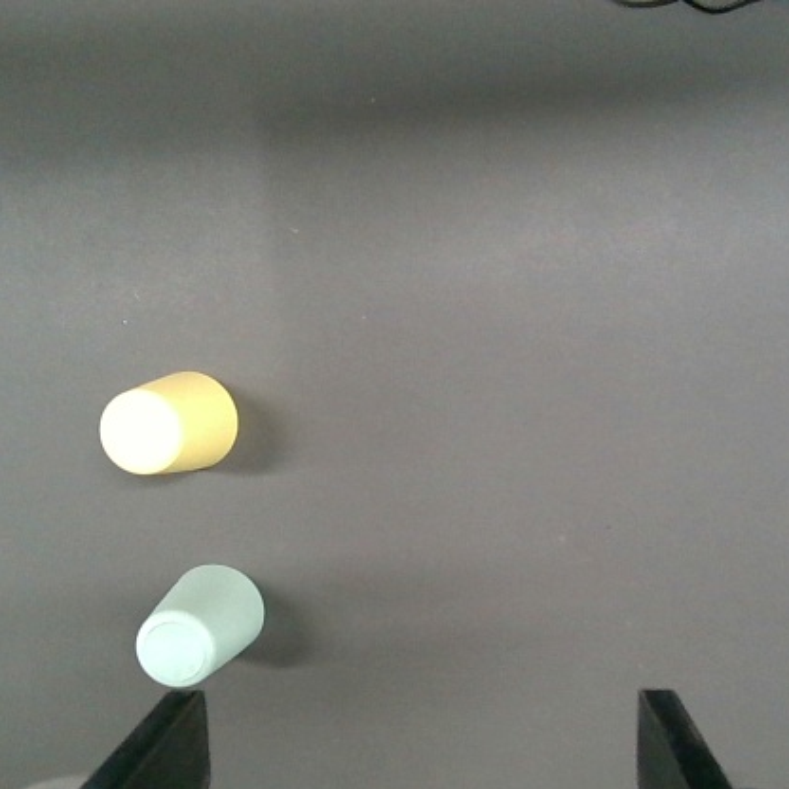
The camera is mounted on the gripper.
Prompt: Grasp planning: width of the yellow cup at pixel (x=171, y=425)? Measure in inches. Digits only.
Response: 2.6

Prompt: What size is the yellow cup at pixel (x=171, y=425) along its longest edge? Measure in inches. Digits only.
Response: 4.0

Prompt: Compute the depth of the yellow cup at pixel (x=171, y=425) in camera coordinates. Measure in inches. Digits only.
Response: 19.1

